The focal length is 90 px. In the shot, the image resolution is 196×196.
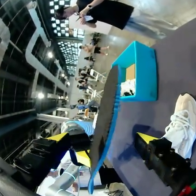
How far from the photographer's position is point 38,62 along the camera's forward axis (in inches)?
198.89

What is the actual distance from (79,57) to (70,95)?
9.660ft

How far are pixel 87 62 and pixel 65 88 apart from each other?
2798 mm

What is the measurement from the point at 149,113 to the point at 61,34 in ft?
25.126

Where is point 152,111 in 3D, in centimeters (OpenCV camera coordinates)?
(27.7, 6.8, 41.6)

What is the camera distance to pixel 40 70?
5.505m

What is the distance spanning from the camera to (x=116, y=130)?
2.707 feet

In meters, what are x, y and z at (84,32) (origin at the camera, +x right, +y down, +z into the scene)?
(-1.062, -4.745, 5.413)

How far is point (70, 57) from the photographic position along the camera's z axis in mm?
6950

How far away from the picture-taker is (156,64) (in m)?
0.401

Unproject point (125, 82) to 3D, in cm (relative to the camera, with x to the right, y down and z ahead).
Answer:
(16.3, -9.1, 52.9)

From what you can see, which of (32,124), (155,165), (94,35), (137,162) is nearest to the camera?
(155,165)

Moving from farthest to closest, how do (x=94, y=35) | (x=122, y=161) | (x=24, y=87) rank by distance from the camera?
(x=94, y=35) → (x=24, y=87) → (x=122, y=161)

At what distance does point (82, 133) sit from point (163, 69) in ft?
1.479

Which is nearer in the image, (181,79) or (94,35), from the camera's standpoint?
(181,79)

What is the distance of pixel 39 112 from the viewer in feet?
19.923

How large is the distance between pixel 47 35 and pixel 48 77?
331.3 centimetres

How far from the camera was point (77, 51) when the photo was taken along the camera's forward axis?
6689mm

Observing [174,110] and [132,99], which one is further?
[132,99]

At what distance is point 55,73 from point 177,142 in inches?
323.69

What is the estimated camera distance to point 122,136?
0.692m

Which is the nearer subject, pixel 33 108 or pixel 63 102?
pixel 33 108

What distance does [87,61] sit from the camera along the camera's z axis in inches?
263.80
